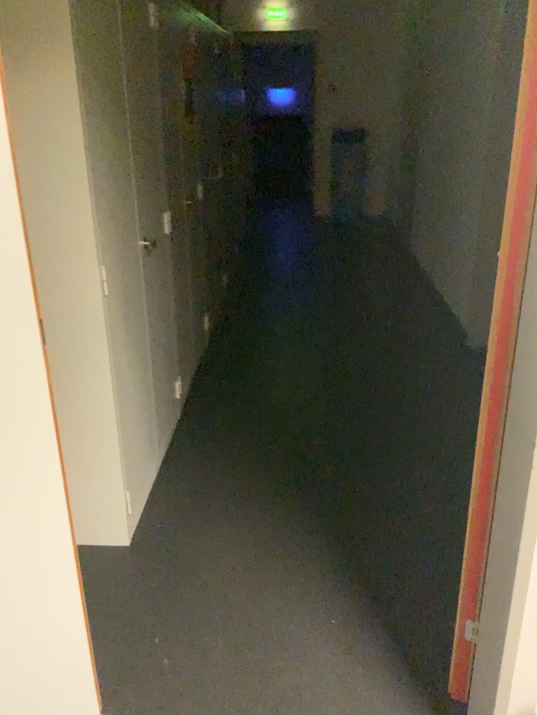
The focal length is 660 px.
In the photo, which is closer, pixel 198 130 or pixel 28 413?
pixel 28 413

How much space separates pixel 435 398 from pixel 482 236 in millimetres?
1089

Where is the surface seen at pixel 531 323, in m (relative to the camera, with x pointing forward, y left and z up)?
(1.14, -0.45, 0.06)

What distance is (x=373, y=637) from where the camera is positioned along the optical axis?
1.92m

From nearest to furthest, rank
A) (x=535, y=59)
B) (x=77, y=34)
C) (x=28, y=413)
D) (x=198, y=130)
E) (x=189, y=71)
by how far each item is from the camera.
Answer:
(x=535, y=59) < (x=28, y=413) < (x=77, y=34) < (x=189, y=71) < (x=198, y=130)

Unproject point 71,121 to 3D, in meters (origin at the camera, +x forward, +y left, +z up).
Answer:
(1.81, 0.54, 0.64)

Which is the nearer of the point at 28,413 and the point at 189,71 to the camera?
the point at 28,413

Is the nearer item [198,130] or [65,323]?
[65,323]

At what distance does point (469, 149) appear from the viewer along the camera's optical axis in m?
4.03

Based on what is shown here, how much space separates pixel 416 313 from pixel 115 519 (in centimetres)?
294

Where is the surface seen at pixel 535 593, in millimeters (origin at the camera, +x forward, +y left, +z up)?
(1303, -527, -467)

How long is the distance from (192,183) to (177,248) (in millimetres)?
544

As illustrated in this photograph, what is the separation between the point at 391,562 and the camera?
2223mm

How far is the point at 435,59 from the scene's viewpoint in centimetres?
458

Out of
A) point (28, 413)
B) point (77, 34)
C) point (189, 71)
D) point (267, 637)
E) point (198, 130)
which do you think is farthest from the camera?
point (198, 130)

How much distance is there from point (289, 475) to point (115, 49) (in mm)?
1706

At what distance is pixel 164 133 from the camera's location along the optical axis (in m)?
3.04

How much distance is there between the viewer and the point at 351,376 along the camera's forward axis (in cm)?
369

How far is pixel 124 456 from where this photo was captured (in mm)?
2319

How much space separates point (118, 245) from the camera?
7.31 feet

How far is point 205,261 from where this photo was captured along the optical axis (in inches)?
160

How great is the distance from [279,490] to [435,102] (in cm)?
321

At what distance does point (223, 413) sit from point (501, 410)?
209 cm
